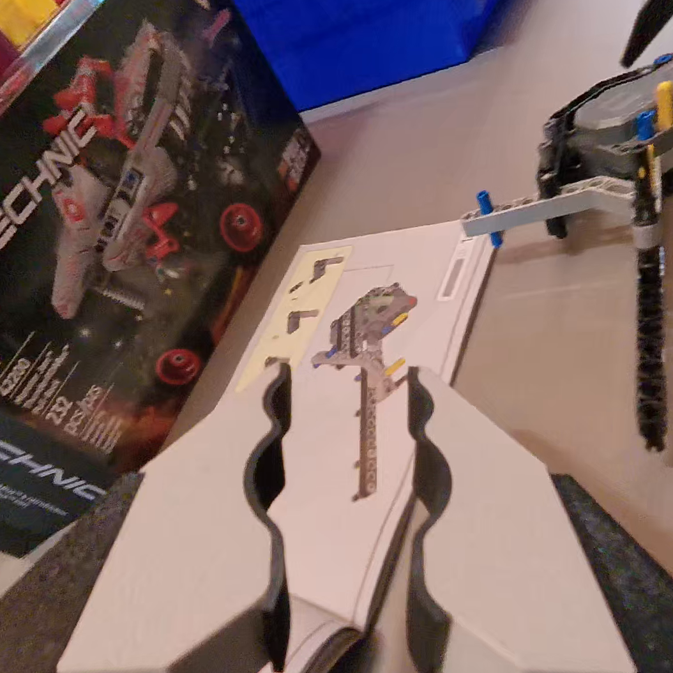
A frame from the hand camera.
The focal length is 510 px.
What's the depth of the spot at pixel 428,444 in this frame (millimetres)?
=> Approximately 101 mm.
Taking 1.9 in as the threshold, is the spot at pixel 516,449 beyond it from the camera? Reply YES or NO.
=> YES.
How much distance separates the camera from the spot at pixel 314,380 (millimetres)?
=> Approximately 250 mm.
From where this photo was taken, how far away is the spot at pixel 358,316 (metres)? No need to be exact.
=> Approximately 0.26 m.
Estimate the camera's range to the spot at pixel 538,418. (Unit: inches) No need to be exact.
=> Approximately 7 in.
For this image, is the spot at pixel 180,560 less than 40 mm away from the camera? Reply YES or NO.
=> NO.
